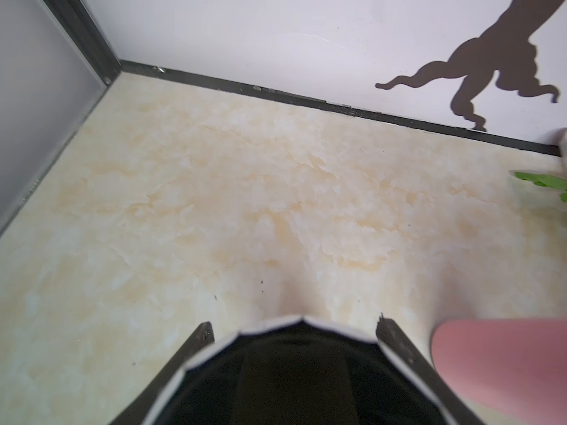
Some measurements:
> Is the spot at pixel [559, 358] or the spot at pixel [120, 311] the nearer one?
the spot at pixel [559, 358]
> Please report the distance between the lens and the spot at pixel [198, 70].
39.8 cm
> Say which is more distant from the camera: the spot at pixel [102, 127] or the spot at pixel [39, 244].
the spot at pixel [102, 127]
